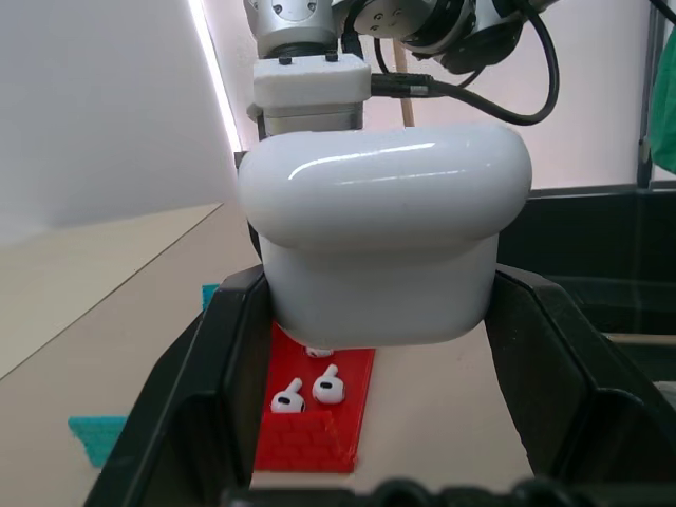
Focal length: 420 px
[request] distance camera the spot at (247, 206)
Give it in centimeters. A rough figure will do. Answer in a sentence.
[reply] Seen from the camera, the spot at (247, 206) lies at a depth of 7 cm.
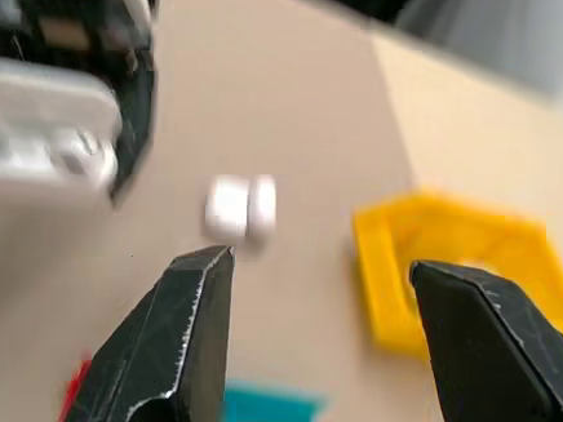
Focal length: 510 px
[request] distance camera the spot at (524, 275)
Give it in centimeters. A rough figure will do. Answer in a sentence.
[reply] Seen from the camera, the spot at (524, 275) lies at a depth of 43 cm.
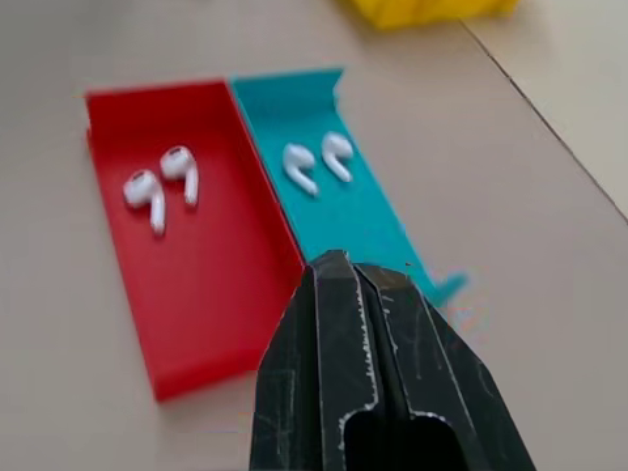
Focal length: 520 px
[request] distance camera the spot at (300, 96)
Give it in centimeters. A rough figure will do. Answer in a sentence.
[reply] Seen from the camera, the spot at (300, 96) lies at a depth of 31 cm.
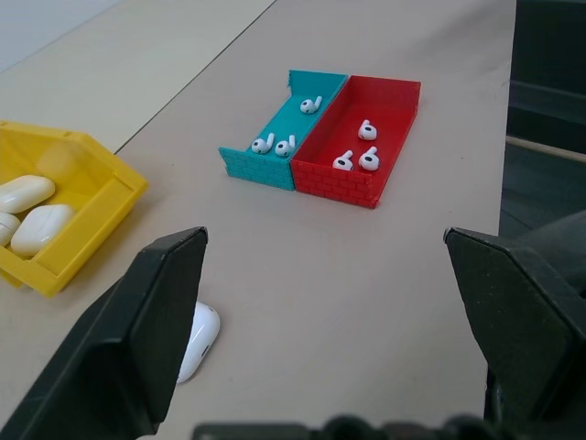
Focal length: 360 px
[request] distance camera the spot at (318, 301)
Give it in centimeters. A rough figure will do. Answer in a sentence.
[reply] Seen from the camera, the spot at (318, 301) lies at a depth of 24 cm.
